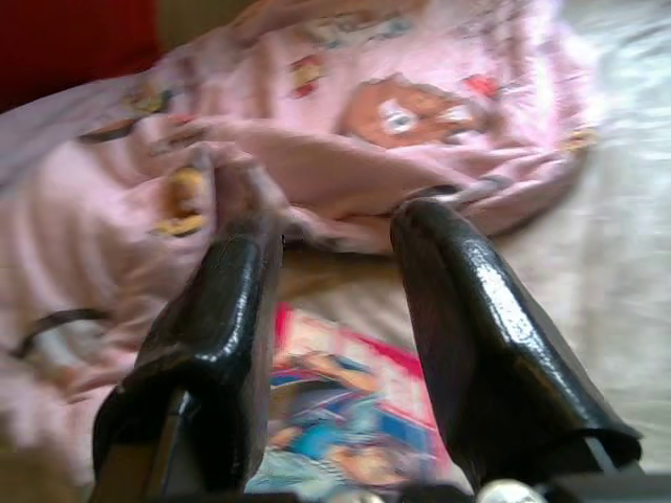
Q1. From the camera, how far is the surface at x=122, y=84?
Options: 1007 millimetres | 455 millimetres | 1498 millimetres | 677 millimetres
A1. 677 millimetres

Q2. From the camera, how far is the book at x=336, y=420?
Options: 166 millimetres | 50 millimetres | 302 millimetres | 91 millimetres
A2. 302 millimetres

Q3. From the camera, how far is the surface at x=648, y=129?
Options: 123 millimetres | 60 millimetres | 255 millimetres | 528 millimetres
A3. 528 millimetres

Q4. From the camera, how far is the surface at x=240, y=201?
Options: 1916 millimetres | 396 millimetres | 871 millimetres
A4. 396 millimetres

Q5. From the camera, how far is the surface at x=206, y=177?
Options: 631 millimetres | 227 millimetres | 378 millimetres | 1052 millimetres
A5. 378 millimetres

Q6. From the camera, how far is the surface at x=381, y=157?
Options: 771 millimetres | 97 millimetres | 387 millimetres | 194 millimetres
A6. 387 millimetres

